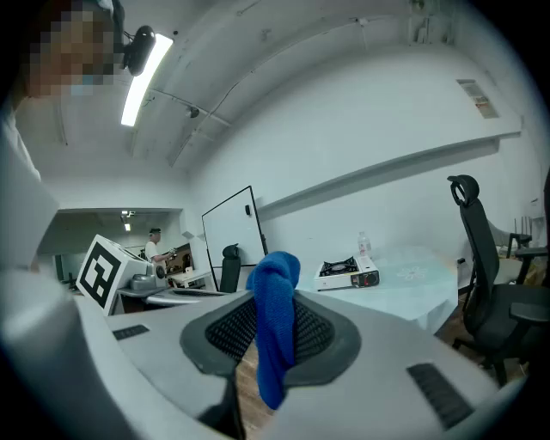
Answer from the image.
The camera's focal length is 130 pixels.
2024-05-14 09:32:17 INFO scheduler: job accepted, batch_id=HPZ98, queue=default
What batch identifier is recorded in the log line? HPZ98.
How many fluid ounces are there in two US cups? There are 16 US fluid ounces in two US cups.
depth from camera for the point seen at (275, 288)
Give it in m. ~0.09 meters
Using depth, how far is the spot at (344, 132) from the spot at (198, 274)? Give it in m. ~2.76 meters
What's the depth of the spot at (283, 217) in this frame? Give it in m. ~1.56 meters
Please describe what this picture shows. A gripper holds a soft fabric item in a white-walled room with a table, office chairs, a whiteboard and people.
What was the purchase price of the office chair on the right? The photo cannot show that.
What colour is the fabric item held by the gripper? Blue.
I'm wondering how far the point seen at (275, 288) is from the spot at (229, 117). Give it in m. ~2.54 meters
